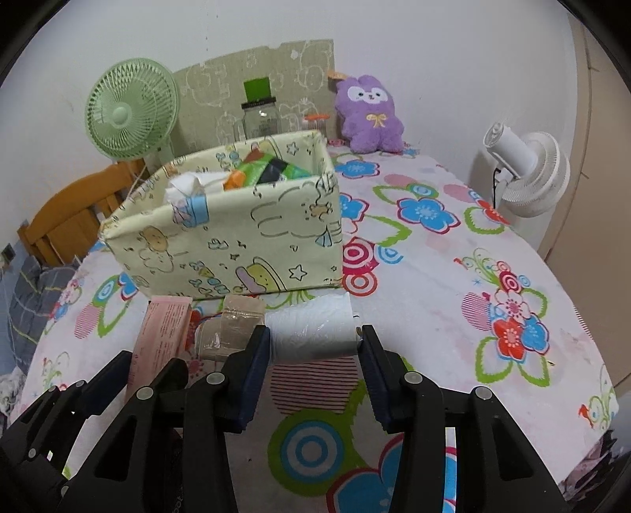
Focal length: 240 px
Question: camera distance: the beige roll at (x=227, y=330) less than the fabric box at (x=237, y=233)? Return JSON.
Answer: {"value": true}

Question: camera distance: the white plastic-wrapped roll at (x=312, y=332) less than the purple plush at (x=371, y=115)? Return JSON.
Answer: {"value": true}

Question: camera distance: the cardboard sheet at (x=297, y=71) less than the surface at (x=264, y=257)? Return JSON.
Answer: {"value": false}

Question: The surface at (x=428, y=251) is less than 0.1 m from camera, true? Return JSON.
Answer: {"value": false}

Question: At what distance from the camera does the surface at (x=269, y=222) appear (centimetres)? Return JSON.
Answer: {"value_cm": 14.8}

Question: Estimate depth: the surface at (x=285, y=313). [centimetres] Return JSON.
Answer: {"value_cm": 12.0}

